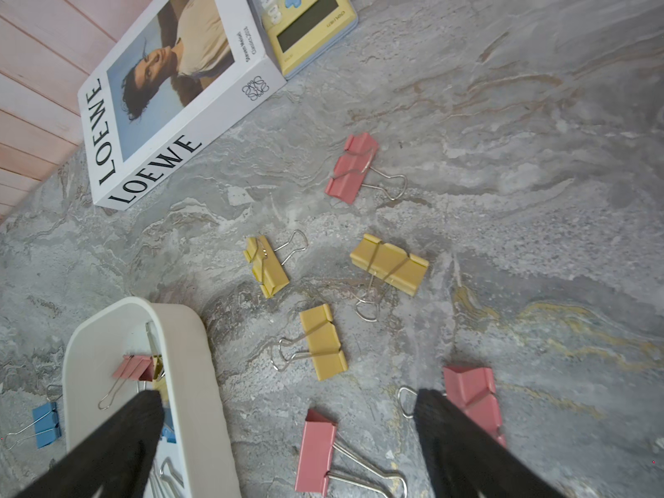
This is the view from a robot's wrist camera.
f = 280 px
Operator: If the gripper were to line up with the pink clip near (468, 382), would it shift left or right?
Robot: right
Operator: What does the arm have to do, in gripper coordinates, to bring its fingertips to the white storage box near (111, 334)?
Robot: left by 20.7cm, down by 14.0cm, forward by 17.9cm
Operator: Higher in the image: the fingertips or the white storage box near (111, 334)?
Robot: the white storage box near (111, 334)
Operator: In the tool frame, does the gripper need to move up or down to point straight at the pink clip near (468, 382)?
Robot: down
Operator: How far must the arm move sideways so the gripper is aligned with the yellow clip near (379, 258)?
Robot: right by 6.5cm
